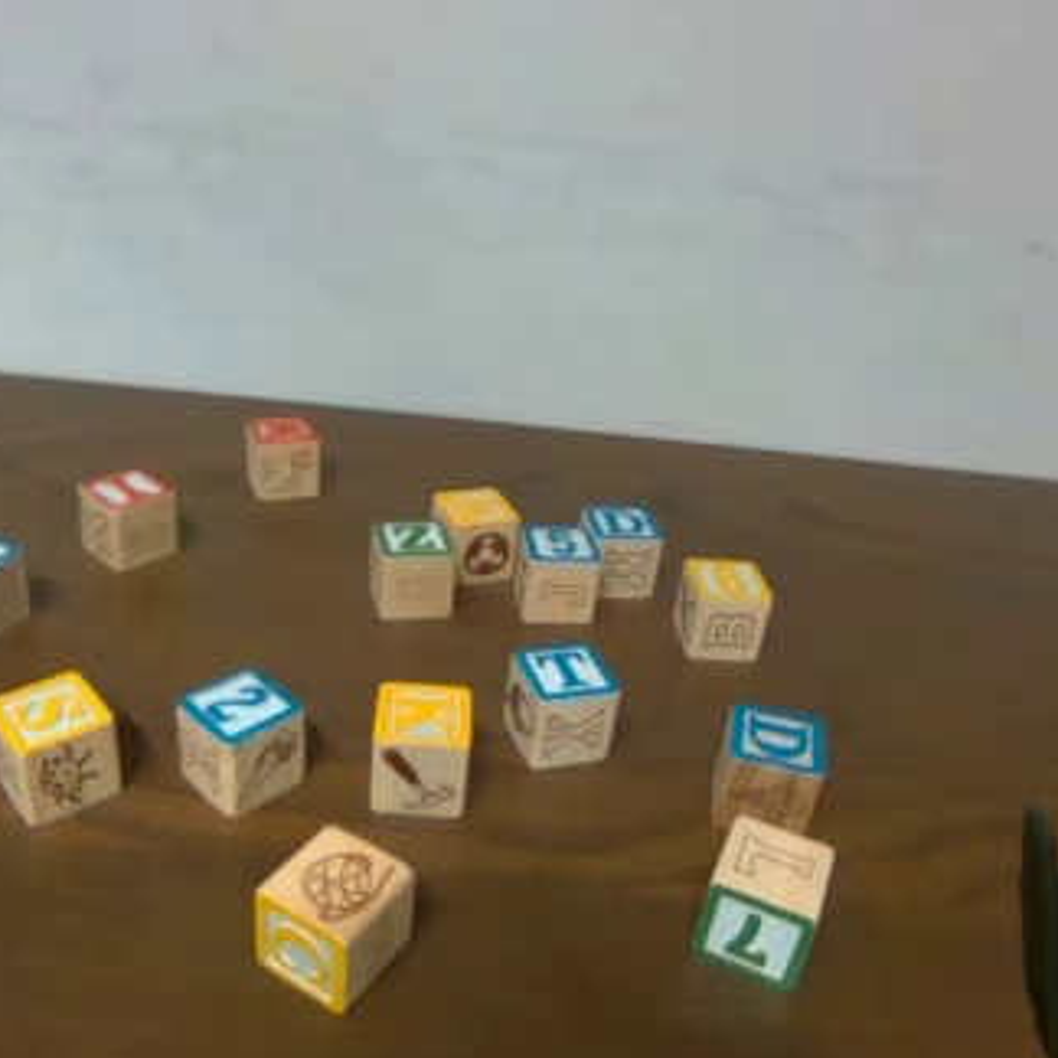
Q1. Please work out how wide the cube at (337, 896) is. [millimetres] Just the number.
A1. 37

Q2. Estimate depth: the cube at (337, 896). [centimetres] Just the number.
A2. 27.1

